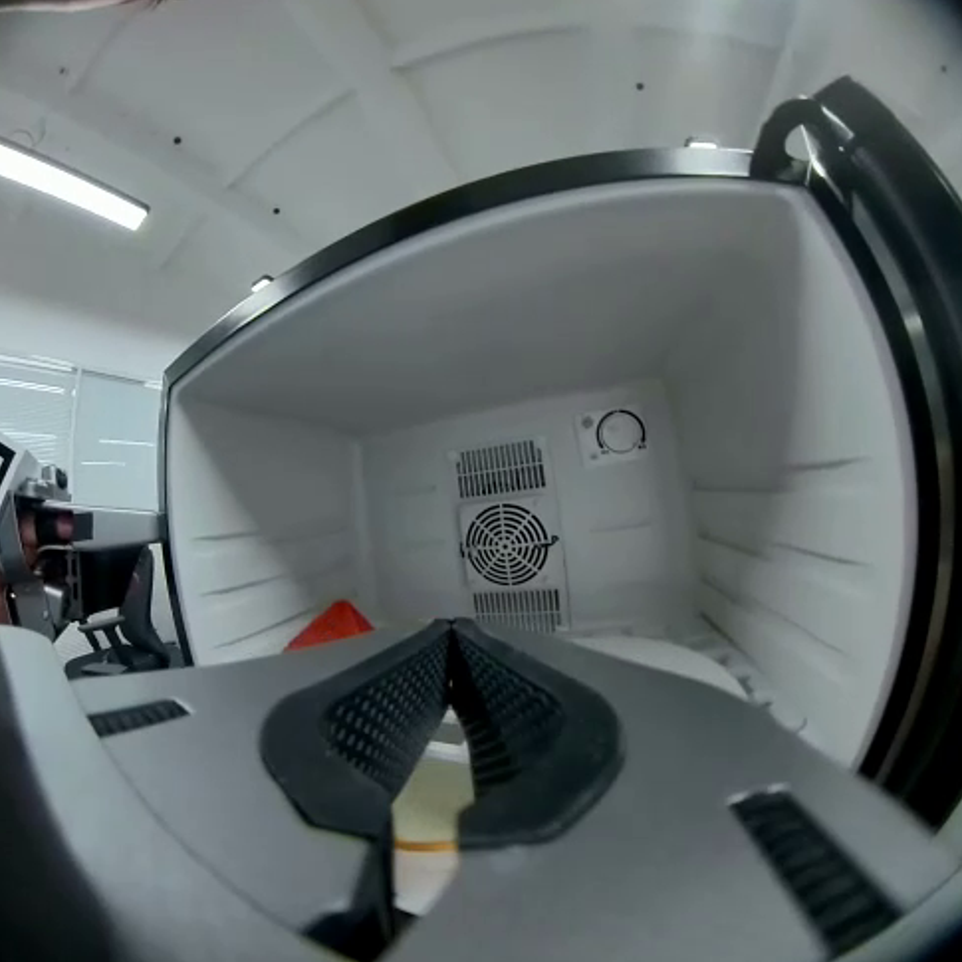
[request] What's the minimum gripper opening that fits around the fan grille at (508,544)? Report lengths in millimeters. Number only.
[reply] 82
